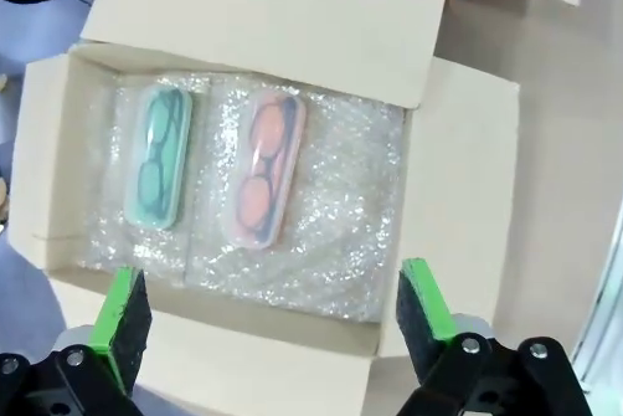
Does the pink case at (x=273, y=123) measure less than 4 centimetres from side to side? Return a boolean. false
Need the pink case at (x=273, y=123)'s length. Report lengths in cm. A rough figure will do. Just the number. 17
Work out how long the mint-green case at (x=152, y=198) is. Report lengths in cm. A rough figure will do. Just the number. 16
